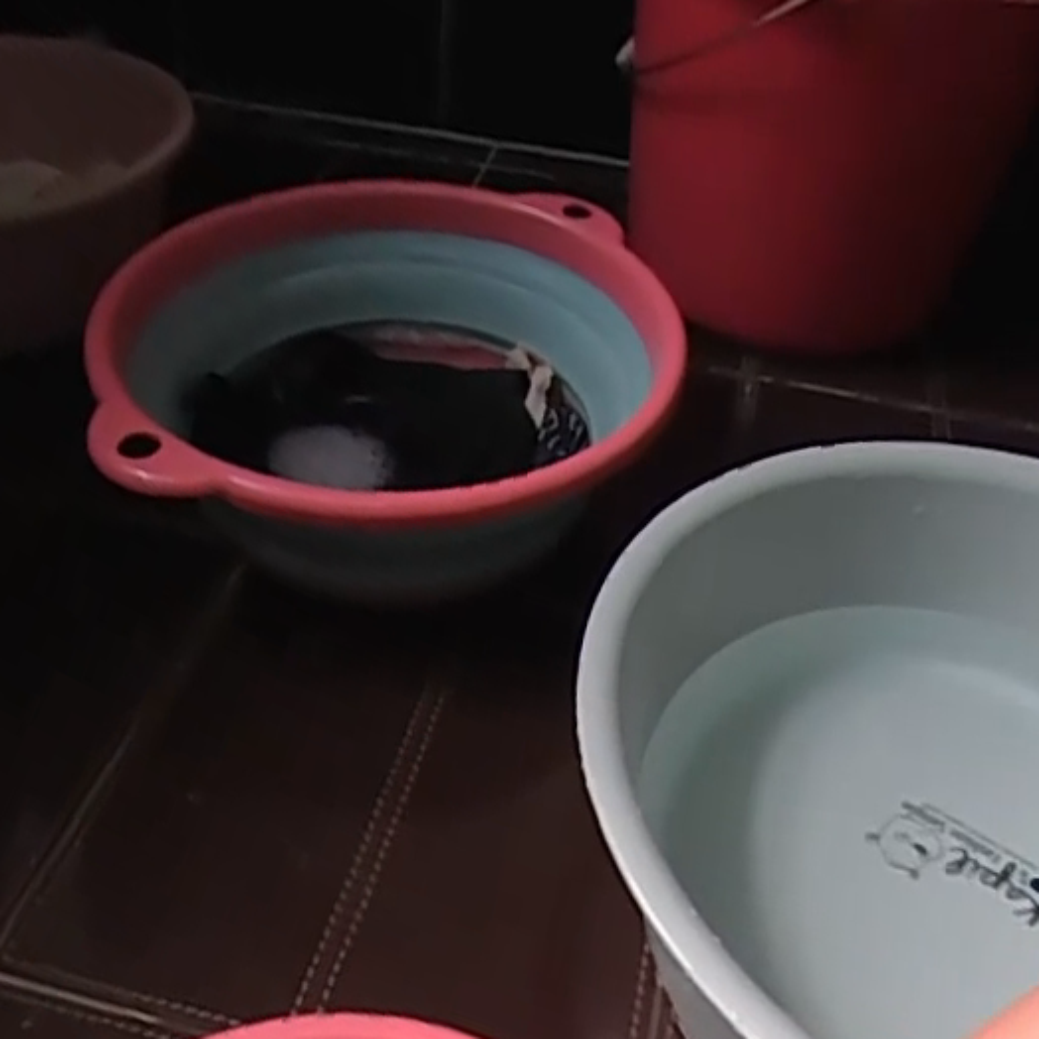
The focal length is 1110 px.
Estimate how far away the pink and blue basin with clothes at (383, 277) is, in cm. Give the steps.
Edge pixels: (84, 367), (685, 367)
Real size ~ 38.9 cm
Apparent size = 685 - 84 = 601 px
Distance from the camera = focal length * real size / apparent size = 1110 * 38.9 / 601 = 71.8 cm
